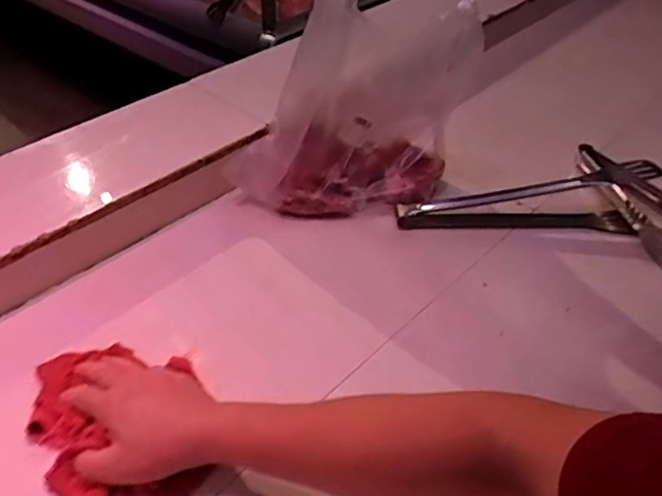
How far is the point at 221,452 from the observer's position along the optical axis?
39.3cm

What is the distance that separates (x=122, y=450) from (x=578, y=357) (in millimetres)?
385

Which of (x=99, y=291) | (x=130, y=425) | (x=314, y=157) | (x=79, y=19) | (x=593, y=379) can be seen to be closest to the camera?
(x=130, y=425)

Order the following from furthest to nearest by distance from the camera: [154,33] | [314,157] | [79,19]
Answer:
[79,19], [154,33], [314,157]

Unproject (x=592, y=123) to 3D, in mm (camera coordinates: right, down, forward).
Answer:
(487, -233, 1148)

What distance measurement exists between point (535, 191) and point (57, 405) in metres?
0.511

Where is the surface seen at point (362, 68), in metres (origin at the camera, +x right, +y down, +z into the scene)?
(0.032, -0.181, 0.611)

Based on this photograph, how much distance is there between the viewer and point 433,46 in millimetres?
605

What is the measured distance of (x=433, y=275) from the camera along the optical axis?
2.159 feet

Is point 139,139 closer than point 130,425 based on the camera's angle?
No

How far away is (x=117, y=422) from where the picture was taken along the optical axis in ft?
1.378

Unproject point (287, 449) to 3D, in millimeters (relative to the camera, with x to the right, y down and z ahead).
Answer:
(-27, 126, 373)

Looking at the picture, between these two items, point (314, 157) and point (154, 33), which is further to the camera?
point (154, 33)

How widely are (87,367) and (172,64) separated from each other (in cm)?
119.6

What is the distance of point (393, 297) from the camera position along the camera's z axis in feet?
2.202

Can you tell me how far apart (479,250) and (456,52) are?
208mm

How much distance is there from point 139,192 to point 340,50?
0.254m

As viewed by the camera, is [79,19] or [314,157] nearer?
[314,157]

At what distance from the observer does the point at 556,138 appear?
1.260 m

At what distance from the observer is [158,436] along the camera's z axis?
408mm

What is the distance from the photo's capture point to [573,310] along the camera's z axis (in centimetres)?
58.1

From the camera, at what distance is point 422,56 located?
634 millimetres

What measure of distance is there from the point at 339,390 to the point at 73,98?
2076mm
